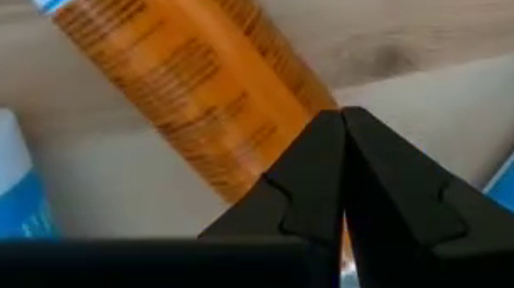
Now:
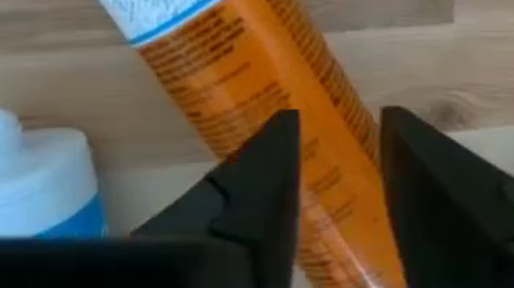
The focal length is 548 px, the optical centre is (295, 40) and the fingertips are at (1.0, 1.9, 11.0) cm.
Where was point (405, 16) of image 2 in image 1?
out of view
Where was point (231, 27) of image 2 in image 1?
out of view
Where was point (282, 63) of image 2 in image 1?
[200, 16]
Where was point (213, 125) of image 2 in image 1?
[138, 87]
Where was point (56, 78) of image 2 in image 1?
out of view
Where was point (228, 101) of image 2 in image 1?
[149, 61]
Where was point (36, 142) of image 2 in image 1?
out of view
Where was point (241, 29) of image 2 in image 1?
out of view
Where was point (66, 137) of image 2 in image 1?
out of view
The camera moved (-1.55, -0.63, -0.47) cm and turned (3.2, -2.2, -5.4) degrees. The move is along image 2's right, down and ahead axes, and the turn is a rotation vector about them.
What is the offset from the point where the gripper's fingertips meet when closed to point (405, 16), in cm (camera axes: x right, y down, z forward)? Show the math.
Same point in image 1: out of view, so can't triangulate
Depth ≈ 21.0 cm
Right of the camera = (x - centre x) · depth / focal length = (405 - 295) · 21.0 / 548 = 4.2 cm
Down from the camera = (y - centre y) · depth / focal length = (16 - 40) · 21.0 / 548 = -0.9 cm
From the fingertips = (right, down, depth) - fingertips = (4.2, -0.9, 21.0) - (1.0, 1.9, 11.0) = (3.2, -2.8, 10.0) cm
Would the fingertips close on that exact spot? no
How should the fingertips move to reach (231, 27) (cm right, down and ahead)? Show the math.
Same point in image 1: out of view, so can't triangulate
Depth ≈ 14.6 cm
Right of the camera = (x - centre x) · depth / focal length = (231 - 295) · 14.6 / 548 = -1.7 cm
Down from the camera = (y - centre y) · depth / focal length = (27 - 40) · 14.6 / 548 = -0.3 cm
From the fingertips = (right, down, depth) - fingertips = (-1.7, -0.3, 14.6) - (1.0, 1.9, 11.0) = (-2.7, -2.2, 3.6) cm
Would the fingertips close on that exact spot? no
